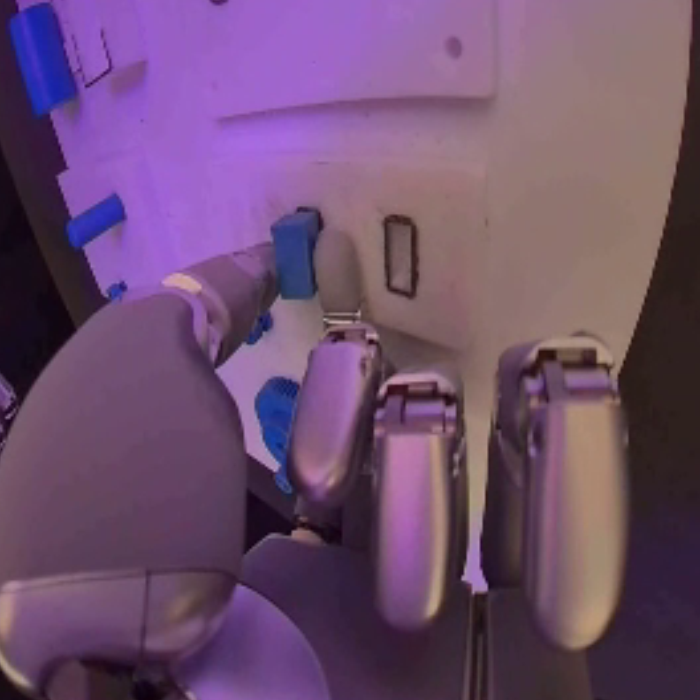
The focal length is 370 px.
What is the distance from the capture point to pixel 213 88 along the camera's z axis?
0.12m

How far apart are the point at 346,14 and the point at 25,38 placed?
21.4cm

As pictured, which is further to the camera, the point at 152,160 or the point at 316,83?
the point at 152,160

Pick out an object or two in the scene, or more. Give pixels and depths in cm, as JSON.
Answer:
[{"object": "small blue peg", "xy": [295, 253], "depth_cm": 12.5}]

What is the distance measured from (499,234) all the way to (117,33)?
0.573 feet

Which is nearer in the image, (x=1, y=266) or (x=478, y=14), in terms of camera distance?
(x=478, y=14)

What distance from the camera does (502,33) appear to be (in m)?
0.08

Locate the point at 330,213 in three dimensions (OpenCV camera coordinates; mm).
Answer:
(-6, -39, 126)

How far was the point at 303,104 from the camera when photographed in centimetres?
10.6

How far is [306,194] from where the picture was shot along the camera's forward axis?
12.7cm

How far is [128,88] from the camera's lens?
0.497 ft

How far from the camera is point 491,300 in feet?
0.39

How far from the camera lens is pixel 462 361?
0.454 ft

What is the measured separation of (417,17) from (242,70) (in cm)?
6.5

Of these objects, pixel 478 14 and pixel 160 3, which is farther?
pixel 160 3

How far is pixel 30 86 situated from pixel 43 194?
242mm

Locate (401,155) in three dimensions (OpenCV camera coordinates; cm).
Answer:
(1.8, -4.9, 10.8)

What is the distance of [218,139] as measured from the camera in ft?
0.46
